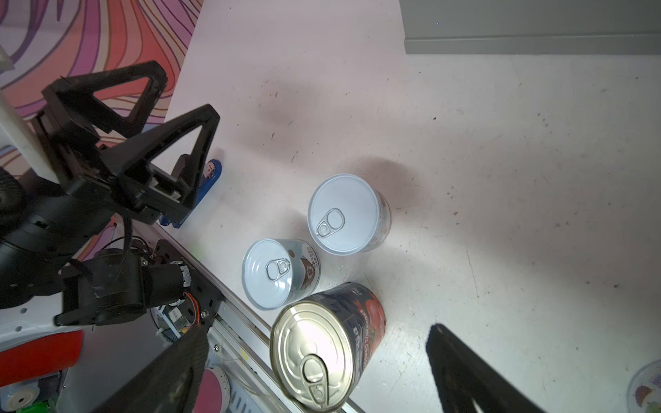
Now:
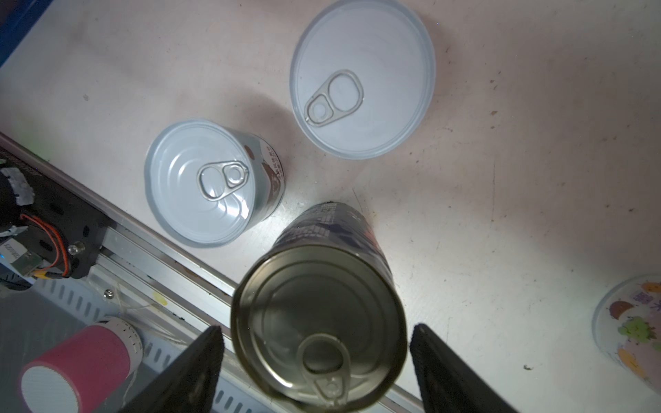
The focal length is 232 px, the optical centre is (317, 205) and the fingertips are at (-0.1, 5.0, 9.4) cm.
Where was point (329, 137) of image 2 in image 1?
[330, 243]
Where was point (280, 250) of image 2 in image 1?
[292, 304]
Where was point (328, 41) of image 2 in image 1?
[326, 195]
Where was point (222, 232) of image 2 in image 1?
[276, 300]
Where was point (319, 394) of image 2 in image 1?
[312, 399]
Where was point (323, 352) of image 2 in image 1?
[313, 368]
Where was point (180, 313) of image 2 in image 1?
[255, 367]
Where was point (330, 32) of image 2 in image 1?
[326, 191]
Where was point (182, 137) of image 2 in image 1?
[260, 248]
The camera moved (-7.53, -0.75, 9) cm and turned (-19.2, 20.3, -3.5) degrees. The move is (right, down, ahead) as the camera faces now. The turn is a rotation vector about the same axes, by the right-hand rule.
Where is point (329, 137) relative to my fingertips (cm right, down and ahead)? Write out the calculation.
Match in image 1: (330, 243)
Lens distortion: small
Without the rotation = (330, 243) rotated by (19.2, -20.3, 3.5) degrees = (245, 162)
Shift in x = 245 - 329 = -84 px
Pixels from centre = 245 - 317 = -72 px
Depth = (focal length · move right - pixels from centre · move ahead) / shift = (232 · (-7.53) - (-72) · 9) / (-84) = (-1746.96 - (-648)) / (-84) = -1098.96 / (-84) = 13.1 cm
Right of the camera ≈ 0.7 cm
Down from the camera ≈ -3.6 cm
From the fingertips = (right, down, depth) - fingertips = (0.7, -3.6, 13.1) - (-0.1, 5.0, 9.4) = (0.8, -8.6, 3.7) cm
Is that point where the fingertips would close? no
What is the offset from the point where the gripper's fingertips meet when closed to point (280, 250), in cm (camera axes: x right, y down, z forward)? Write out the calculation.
Match in image 1: (292, 304)
Lens distortion: small
Without the rotation = (292, 304) rotated by (19.2, -20.3, 3.5) degrees = (203, 222)
Shift in x = 203 - 280 = -77 px
Pixels from centre = 203 - 317 = -114 px
Depth = (focal length · move right - pixels from centre · move ahead) / shift = (232 · (-7.53) - (-114) · 9) / (-77) = (-1746.96 - (-1026)) / (-77) = -720.96 / (-77) = 9.4 cm
Right of the camera = (x - centre x) · depth / focal length = (280 - 317) · 9.4 / 232 = -1.5 cm
Down from the camera = (y - centre y) · depth / focal length = (250 - 205) · 9.4 / 232 = 1.8 cm
From the fingertips = (right, down, depth) - fingertips = (-1.5, 1.8, 9.4) - (-0.1, 5.0, 9.4) = (-1.4, -3.2, 0.0) cm
Is that point where the fingertips would close? no
